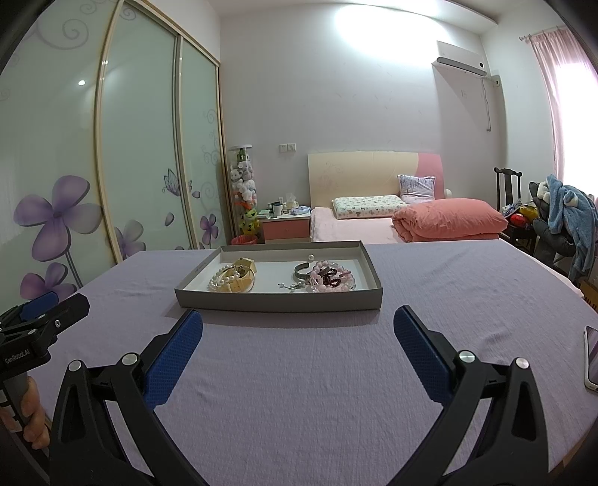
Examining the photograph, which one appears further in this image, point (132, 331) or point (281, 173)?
point (281, 173)

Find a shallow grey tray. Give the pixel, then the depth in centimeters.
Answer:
(279, 300), 31.4 centimeters

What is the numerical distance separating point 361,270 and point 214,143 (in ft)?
7.025

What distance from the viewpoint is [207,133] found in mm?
1888

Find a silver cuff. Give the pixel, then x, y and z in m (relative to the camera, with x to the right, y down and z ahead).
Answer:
[300, 270], at (0.004, 0.054, 0.449)

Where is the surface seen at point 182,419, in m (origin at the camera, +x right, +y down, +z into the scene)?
(-0.112, 0.171, 0.153)

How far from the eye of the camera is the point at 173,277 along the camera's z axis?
453 mm

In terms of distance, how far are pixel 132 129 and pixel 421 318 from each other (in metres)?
1.497

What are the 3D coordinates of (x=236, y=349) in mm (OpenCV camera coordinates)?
(-76, 131, 255)

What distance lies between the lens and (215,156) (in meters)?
2.071

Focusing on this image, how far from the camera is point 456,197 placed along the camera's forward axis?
2.207 metres

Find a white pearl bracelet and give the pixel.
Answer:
(221, 278)

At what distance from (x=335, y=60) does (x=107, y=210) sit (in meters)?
2.445

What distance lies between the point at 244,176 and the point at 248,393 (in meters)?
2.167

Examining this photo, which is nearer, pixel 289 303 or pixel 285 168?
pixel 289 303

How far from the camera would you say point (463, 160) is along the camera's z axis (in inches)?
81.29

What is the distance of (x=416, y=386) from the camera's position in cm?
17.5

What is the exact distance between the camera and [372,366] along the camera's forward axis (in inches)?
8.43

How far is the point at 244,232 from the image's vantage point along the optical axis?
7.583 ft

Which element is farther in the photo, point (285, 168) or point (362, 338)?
point (285, 168)
